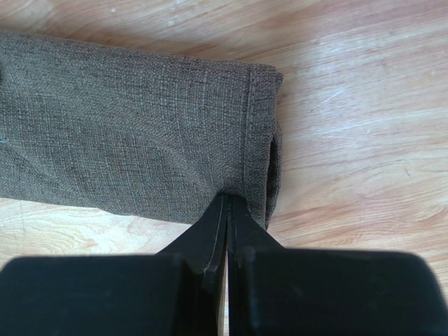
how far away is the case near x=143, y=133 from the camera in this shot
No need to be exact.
13 centimeters

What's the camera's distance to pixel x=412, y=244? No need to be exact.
16 centimeters

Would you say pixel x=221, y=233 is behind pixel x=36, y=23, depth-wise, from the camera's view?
no

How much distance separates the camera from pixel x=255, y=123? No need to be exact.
11 centimeters

